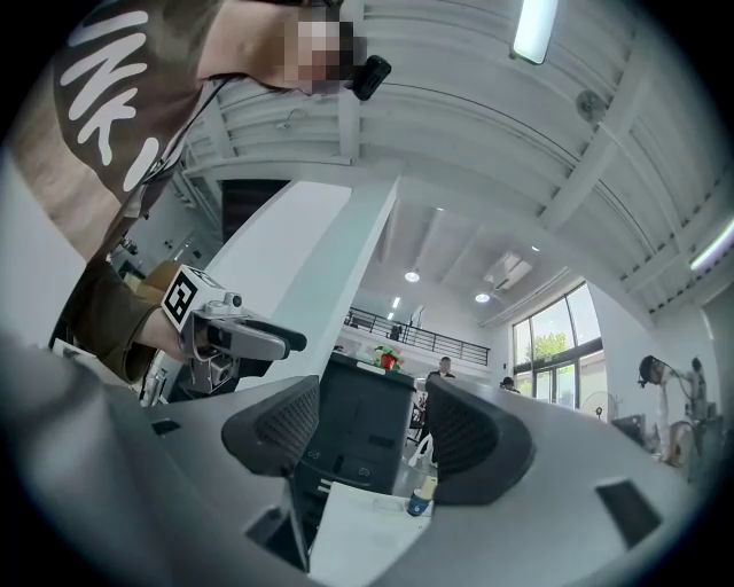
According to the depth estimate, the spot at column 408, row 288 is 24 ft from the camera.
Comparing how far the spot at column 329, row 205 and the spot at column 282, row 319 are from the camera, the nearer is the spot at column 282, row 319.
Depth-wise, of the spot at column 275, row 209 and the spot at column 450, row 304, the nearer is the spot at column 275, row 209.
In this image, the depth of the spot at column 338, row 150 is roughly 5 ft.
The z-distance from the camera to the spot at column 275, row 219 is 5 ft.
